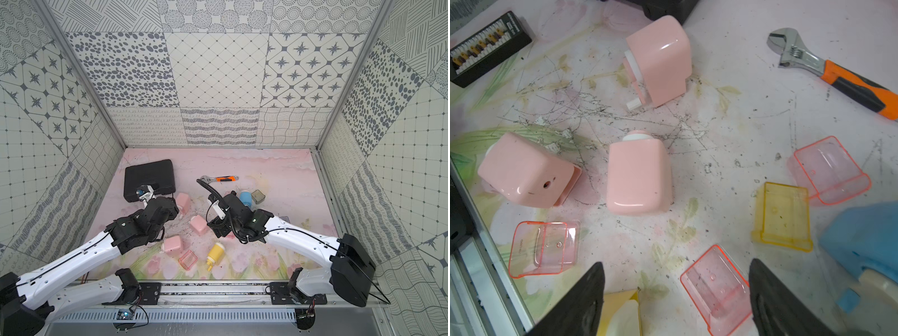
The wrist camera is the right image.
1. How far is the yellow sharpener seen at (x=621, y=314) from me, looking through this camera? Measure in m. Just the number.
0.156
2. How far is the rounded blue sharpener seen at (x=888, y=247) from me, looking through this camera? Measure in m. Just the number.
0.139
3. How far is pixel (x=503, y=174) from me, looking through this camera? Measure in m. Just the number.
0.184
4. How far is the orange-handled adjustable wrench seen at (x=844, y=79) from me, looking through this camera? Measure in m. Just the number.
0.238
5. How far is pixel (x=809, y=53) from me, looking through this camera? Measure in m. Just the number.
0.259
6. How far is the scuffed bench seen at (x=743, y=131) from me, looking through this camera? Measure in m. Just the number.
0.252
